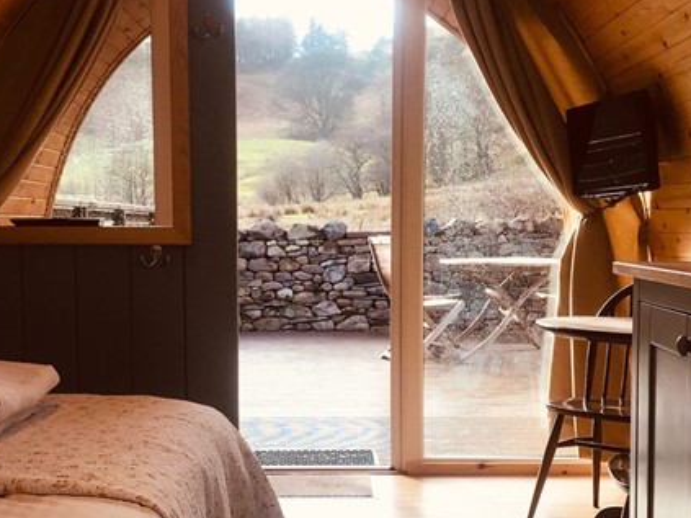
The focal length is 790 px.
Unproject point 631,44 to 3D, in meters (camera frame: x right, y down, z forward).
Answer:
(1.11, -0.83, 3.11)

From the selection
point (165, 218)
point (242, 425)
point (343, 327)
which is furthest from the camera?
point (343, 327)

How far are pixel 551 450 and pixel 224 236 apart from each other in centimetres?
155

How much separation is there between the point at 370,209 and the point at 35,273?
325 cm

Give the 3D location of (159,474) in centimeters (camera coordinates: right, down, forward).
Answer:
(-30, 35, 128)

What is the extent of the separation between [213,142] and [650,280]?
1.12m

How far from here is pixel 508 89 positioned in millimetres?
3441

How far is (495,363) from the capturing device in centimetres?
366

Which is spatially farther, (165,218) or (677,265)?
(165,218)

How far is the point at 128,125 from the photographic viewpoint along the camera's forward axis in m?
3.28

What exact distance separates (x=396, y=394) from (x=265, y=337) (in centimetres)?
416

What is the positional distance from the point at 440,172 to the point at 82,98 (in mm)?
1580

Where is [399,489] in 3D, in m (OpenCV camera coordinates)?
(0.23, 0.98, 3.36)

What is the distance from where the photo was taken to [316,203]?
5707 mm

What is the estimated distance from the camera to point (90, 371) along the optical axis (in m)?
2.13

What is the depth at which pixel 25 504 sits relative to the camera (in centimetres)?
108

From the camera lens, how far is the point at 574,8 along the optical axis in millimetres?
3395

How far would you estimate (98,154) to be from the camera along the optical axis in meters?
3.26

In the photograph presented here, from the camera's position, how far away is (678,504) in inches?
64.9

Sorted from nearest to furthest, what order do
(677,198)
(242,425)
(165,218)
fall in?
(165,218) → (677,198) → (242,425)

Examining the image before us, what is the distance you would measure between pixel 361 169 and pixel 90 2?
1.87 metres

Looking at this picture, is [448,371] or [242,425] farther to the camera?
[242,425]

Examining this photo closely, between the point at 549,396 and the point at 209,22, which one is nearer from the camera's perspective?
the point at 209,22
